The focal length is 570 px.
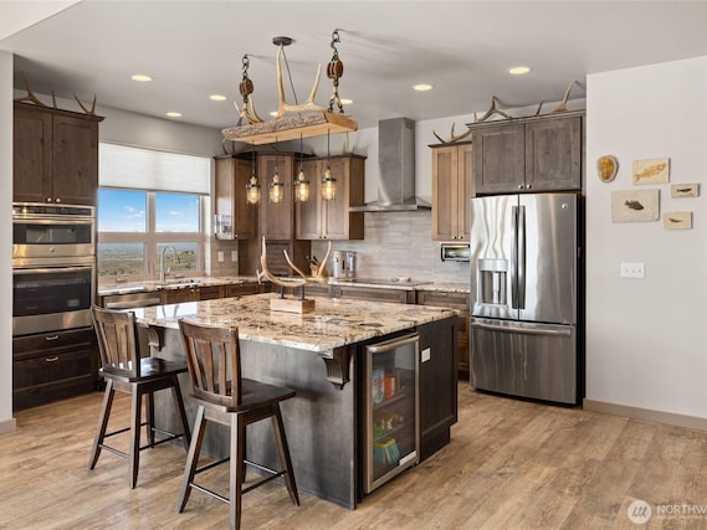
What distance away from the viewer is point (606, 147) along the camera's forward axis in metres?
4.49

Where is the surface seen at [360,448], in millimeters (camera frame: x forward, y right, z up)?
(2935, 38, -943)

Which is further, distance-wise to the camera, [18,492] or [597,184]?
[597,184]

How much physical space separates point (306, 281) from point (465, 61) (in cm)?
205

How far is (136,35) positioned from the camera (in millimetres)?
3698

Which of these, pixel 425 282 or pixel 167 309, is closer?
pixel 167 309

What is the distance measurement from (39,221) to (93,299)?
0.81 meters

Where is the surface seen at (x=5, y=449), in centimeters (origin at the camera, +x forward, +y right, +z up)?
(367, -225, -120)

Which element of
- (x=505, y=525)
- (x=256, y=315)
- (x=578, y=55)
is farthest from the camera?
(x=578, y=55)

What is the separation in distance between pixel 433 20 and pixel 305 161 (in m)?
3.66

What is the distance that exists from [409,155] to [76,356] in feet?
12.8

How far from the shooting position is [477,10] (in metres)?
3.26

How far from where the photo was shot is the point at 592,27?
140 inches

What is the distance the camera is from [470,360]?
525cm

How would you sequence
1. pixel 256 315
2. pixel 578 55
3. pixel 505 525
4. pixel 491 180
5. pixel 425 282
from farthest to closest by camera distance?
pixel 425 282, pixel 491 180, pixel 578 55, pixel 256 315, pixel 505 525

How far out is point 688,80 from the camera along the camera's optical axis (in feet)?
13.6

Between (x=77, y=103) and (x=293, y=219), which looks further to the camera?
(x=293, y=219)

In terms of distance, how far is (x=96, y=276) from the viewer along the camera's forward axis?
16.3ft

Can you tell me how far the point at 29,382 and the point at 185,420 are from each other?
1.87m

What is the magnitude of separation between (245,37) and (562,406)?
3.72 meters

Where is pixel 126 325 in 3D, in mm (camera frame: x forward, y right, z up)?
(3078, -1231, -330)

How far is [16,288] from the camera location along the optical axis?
4403 mm

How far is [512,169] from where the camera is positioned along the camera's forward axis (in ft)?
16.5
